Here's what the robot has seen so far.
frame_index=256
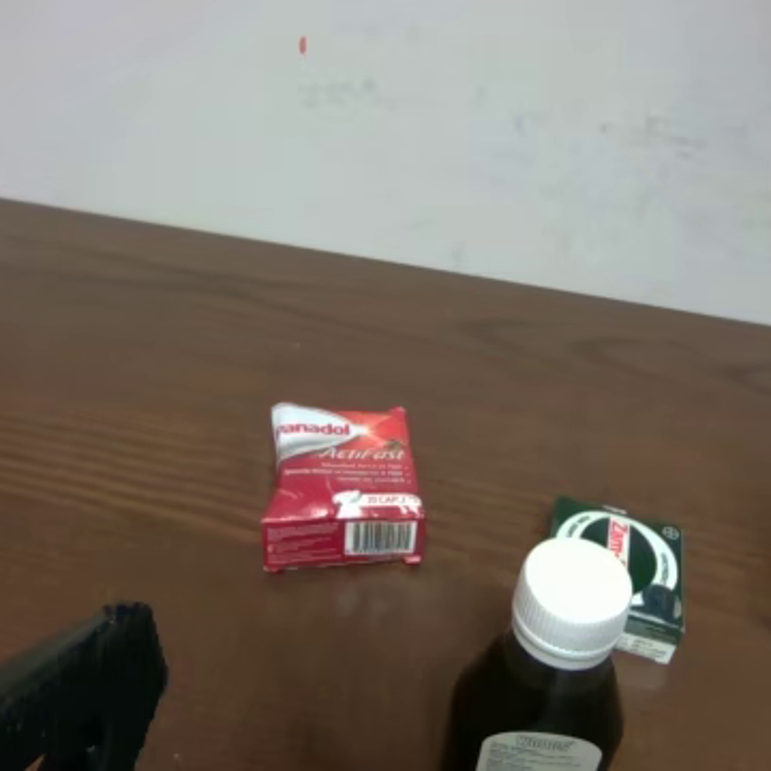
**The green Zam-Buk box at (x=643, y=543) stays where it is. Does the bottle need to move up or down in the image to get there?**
Up.

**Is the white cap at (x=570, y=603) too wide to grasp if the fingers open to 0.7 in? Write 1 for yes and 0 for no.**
1

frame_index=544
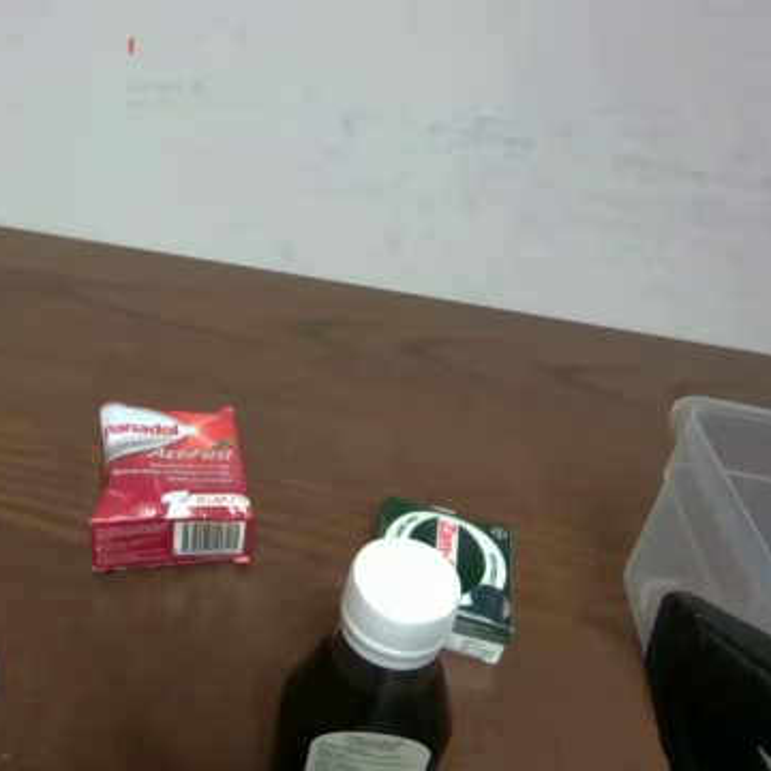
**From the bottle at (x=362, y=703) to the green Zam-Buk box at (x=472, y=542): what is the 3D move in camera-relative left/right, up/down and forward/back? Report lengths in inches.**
2.4 in to the right, 0.6 in up and 5.1 in forward.

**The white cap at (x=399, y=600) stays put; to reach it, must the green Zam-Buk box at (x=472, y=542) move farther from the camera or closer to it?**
Closer.

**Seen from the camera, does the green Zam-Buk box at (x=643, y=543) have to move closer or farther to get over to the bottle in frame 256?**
Closer.

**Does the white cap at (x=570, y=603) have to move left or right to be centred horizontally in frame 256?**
Left.

